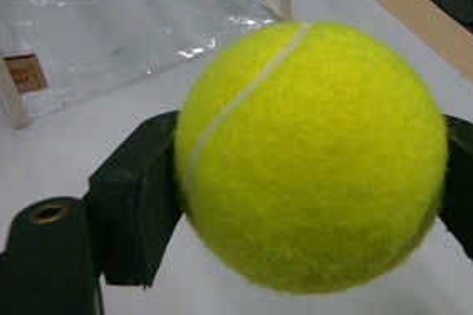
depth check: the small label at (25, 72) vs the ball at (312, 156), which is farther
the small label
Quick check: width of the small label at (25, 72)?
Around 18 millimetres across.
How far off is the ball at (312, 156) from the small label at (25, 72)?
Best guess: 239 millimetres.
